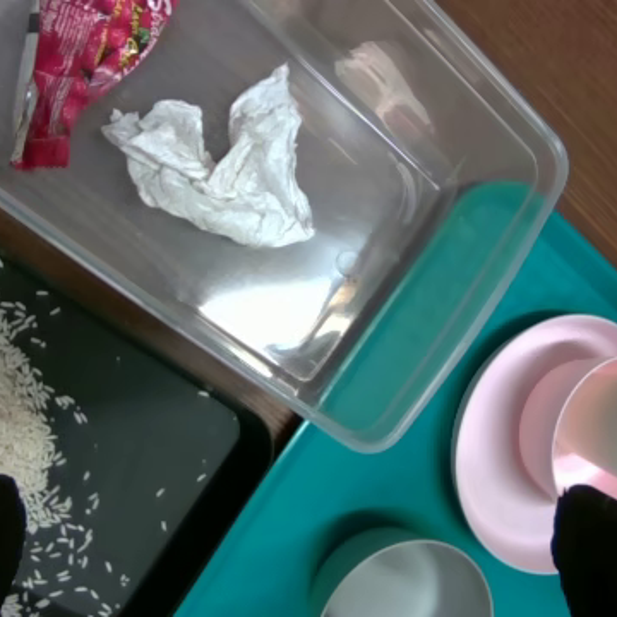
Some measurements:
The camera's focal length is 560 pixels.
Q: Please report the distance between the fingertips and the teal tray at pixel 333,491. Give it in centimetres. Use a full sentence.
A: From the end effector fingertips to the teal tray at pixel 333,491 it is 28.0 centimetres.
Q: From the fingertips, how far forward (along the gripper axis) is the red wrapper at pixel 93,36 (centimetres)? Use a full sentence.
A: Counting only the direction the gripper points, the red wrapper at pixel 93,36 is ahead of the jaw tips by 23.7 centimetres.
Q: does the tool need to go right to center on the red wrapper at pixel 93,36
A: no
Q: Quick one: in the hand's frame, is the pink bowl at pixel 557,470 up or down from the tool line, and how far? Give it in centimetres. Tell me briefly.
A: Move the gripper 18.2 centimetres down.
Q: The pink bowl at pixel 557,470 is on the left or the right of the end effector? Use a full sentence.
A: Relative to my fingers, the pink bowl at pixel 557,470 is on my right.
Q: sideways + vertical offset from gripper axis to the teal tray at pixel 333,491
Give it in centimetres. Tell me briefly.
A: The gripper should go 2.7 centimetres right and 19.2 centimetres down.
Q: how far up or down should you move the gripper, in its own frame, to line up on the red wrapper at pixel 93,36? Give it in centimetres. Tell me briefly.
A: Go 7.3 centimetres up.
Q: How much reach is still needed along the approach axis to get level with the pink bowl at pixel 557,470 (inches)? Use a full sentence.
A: In the gripper's forward direction, the gap from the tips to the pink bowl at pixel 557,470 measures 8.3 inches.
